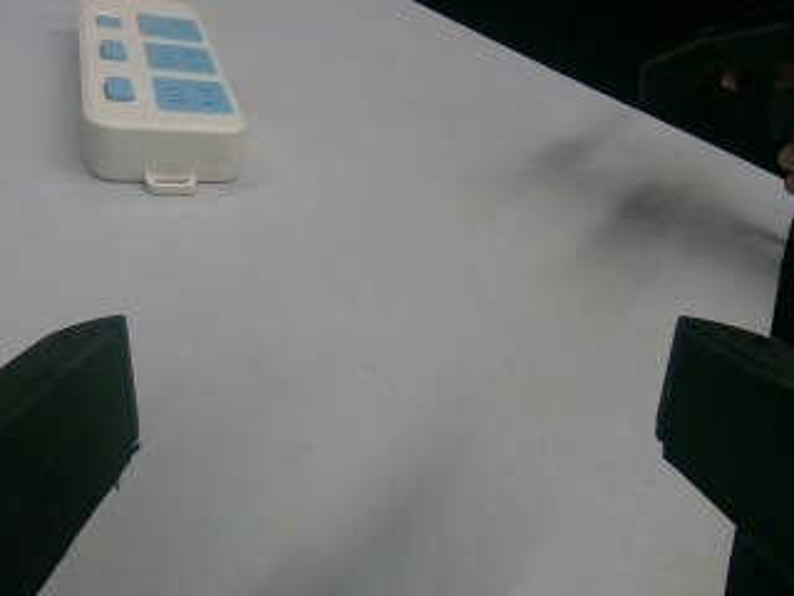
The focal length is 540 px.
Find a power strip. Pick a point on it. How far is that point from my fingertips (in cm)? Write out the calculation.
Where the fingertips would meet: at (393, 334), depth ≈ 11.4 cm
Power strip: at (160, 103), depth ≈ 24.6 cm
Forward = object depth − fingertip depth = 24.6 − 11.4 = 13.2 cm
Right of the fingertips ≈ -9.6 cm
Down from the fingertips ≈ -9.7 cm
Straight-line distance = √(forward² + right² + down²) = √(13.2² + (-9.6)² + (-9.7)²) = 19.0 cm
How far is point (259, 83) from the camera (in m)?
0.356
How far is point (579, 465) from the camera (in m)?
0.196
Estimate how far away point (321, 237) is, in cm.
25.4
